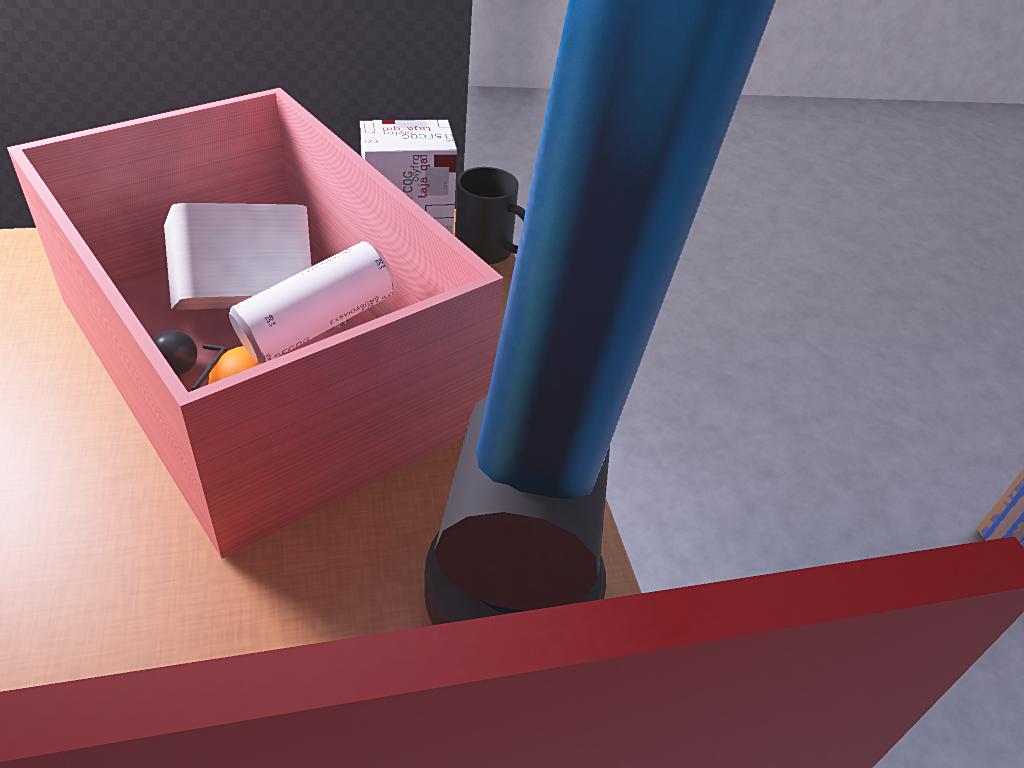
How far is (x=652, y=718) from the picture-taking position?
29.3cm

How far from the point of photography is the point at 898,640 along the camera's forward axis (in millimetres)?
292

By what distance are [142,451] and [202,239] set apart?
190 millimetres

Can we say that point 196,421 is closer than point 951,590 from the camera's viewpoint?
No

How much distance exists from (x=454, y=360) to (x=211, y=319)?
307 mm

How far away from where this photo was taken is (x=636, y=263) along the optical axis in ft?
1.245

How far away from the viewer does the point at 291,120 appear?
2.766ft

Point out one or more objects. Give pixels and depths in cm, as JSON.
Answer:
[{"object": "mug", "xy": [487, 214], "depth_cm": 90.7}, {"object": "can", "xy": [312, 301], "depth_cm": 68.2}]

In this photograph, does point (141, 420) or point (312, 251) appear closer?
point (141, 420)

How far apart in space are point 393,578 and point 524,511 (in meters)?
0.202

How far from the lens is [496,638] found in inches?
9.97

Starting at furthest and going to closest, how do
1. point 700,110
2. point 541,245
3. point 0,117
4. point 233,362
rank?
point 0,117 → point 233,362 → point 541,245 → point 700,110

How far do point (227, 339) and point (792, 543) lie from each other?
4.578 ft

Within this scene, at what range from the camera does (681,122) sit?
1.085ft

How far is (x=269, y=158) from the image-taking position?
2.914 feet

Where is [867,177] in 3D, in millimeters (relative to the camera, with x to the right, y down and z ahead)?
(1311, -762, 3058)

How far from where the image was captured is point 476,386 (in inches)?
28.43

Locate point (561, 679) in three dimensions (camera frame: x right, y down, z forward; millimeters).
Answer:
(15, 91, 255)
